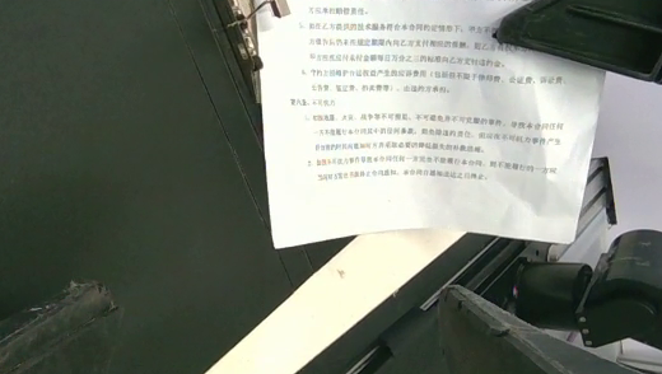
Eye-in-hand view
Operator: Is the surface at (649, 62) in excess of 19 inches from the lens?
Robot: Nope
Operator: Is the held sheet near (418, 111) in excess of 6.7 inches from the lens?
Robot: Yep
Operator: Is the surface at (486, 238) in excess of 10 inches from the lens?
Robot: Yep
